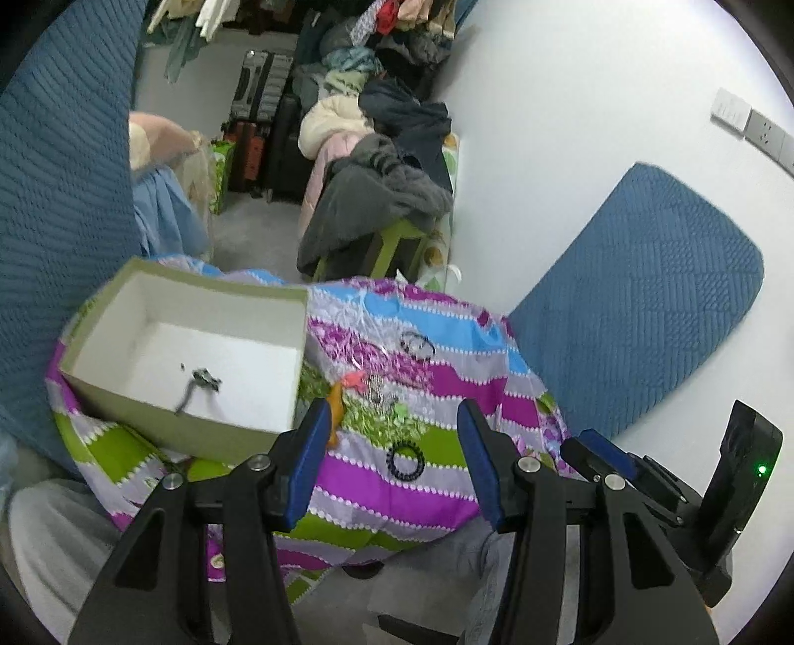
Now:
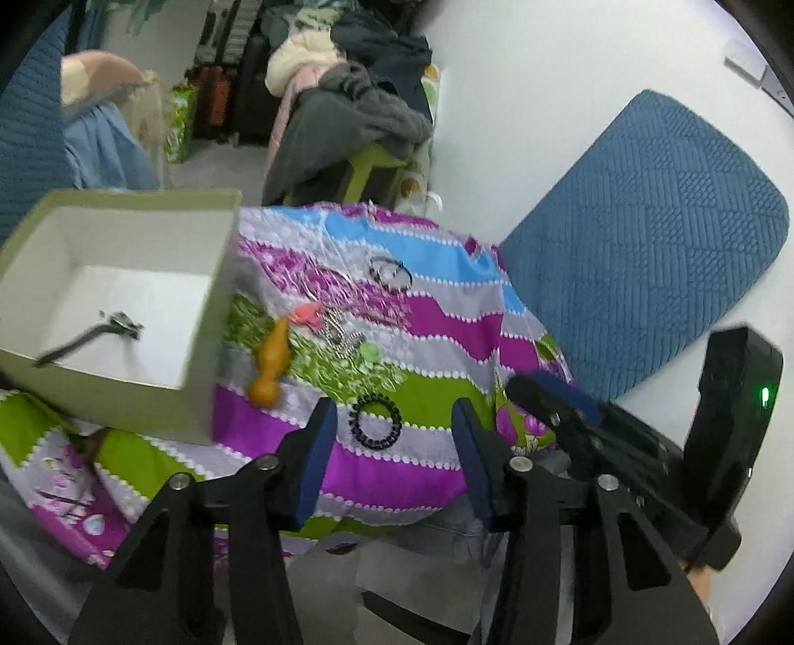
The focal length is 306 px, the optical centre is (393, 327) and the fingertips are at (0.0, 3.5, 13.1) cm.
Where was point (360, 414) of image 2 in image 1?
[394, 455]
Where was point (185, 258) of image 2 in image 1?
[258, 330]
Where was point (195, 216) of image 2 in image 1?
[272, 302]
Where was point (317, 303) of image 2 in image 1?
[361, 371]
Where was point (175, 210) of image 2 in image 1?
[253, 296]
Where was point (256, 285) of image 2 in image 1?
[314, 354]
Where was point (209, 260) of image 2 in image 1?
[284, 337]
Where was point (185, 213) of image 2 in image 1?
[263, 299]
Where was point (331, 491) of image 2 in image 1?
[372, 508]
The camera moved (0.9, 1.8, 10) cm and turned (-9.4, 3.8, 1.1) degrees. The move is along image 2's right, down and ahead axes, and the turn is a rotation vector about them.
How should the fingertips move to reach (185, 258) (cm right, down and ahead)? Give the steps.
Same point in image 1: (258, 330)
Lens distortion: too large to triangulate
Depth ≈ 24.6 cm
Right of the camera ≈ -20.6 cm
Down from the camera ≈ -6.8 cm
From the fingertips = (right, down, depth) − fingertips = (-20.6, -6.8, 24.6) − (0.0, 3.5, 13.1) = (-20.6, -10.3, 11.5) cm
Between the fingers? no
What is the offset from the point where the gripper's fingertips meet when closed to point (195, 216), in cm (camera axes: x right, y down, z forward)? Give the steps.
Same point in image 1: (272, 302)
Lens distortion: too large to triangulate
Depth ≈ 21.0 cm
Right of the camera ≈ -17.1 cm
Down from the camera ≈ -9.6 cm
From the fingertips = (right, down, depth) − fingertips = (-17.1, -9.6, 21.0) − (0.0, 3.5, 13.1) = (-17.1, -13.1, 7.9) cm
Between the fingers? no
